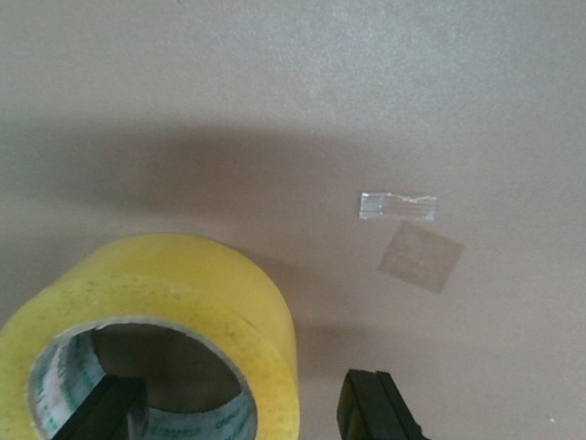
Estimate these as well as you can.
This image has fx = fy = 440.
how much do we translate the arm in the plane normal to the approach direction to target the tape at (x=193, y=292)
(Unit: centimeters) Reply in plain English.
About 1.5 cm left and 4.7 cm up.

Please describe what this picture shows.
A large yellowish roll of adhesive tape rests on a plain greyish-brown surface beside a small clear strip and a thin brownish square, with two dark gripper fingers at the lower edge.

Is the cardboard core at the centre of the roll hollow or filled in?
It is hollow.

